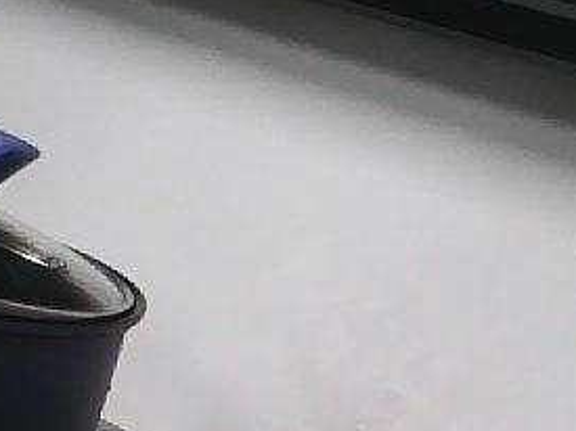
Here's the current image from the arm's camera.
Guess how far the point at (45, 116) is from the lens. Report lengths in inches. 27.9 inches.
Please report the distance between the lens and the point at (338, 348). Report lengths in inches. 24.3 inches.
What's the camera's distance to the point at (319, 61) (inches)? 24.6 inches.
